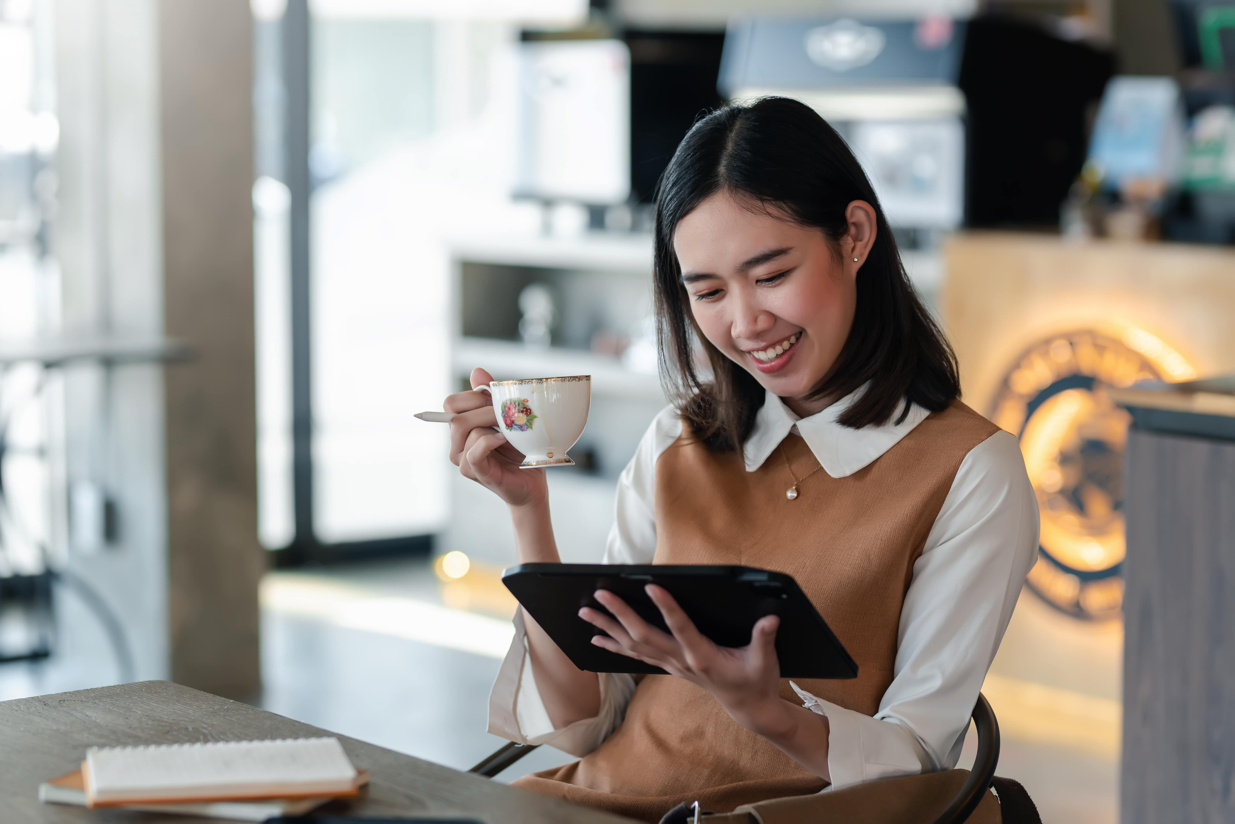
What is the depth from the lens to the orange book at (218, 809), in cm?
111.1
